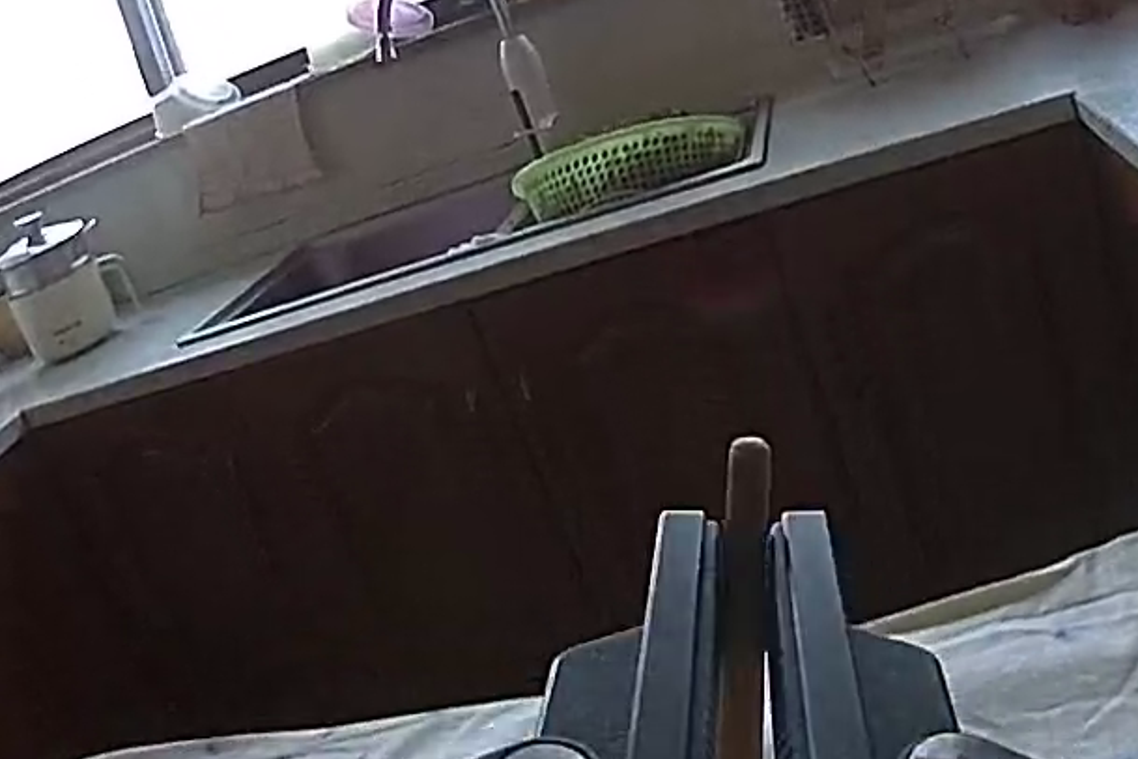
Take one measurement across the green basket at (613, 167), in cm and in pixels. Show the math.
Real size ≈ 27.6 cm
Opposite edges: (519, 198), (746, 123)
Size in pixels = √((746 − 519)² + (198 − 123)²) = 239 px
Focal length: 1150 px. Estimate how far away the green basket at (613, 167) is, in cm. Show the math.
Distance = focal length × real size / size in pixels = 1150 × 27.6 / 239 = 132.8 cm
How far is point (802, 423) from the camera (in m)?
1.23
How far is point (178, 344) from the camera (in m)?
1.34
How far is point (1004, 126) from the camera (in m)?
1.13
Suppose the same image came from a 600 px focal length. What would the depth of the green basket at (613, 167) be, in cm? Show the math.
Distance = focal length × real size / size in pixels = 600 × 27.6 / 239 = 69.3 cm
